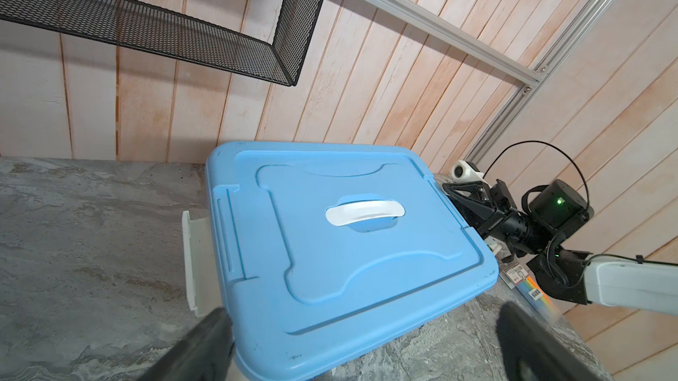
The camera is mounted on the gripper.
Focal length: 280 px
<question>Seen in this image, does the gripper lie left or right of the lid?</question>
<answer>right</answer>
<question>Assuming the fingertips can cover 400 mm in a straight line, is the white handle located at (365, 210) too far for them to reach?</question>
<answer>nope</answer>
